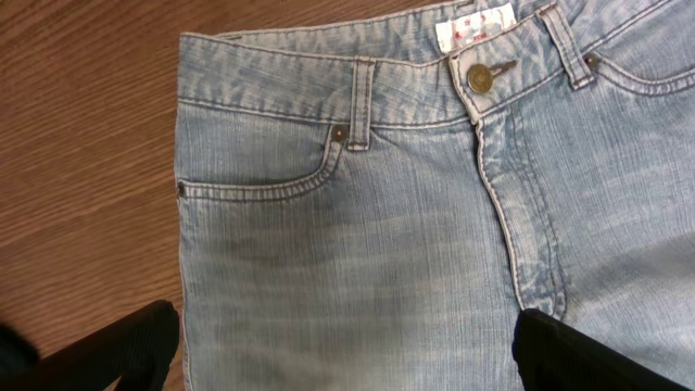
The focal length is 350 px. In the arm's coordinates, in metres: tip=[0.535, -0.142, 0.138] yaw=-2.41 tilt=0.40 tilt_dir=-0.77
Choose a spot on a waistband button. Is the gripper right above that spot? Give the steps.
Waistband button: pixel (478, 76)
Going straight down, the gripper lands at: (353, 235)
Offset right in the picture ≈ 0.076 m
Offset up in the picture ≈ 0.101 m
Picture right, in the arm's axes = (cos(yaw), sin(yaw)) = (cos(-2.41), sin(-2.41)) = (-0.744, -0.668)
Picture up, in the arm's axes = (-sin(yaw), cos(yaw)) = (0.668, -0.744)
Move = offset right × picture right + offset up × picture up = 0.076 × (-0.744, -0.668) + 0.101 × (0.668, -0.744) = (0.011, -0.126) m
Goal = tip + move = (0.535, -0.142) + (0.011, -0.126) = (0.546, -0.268) m
Length of the move = √(0.011² + (-0.126)²) = 0.126 m
Lined up (within 0.02 m)? 0.126 ≥ 0.02, so no
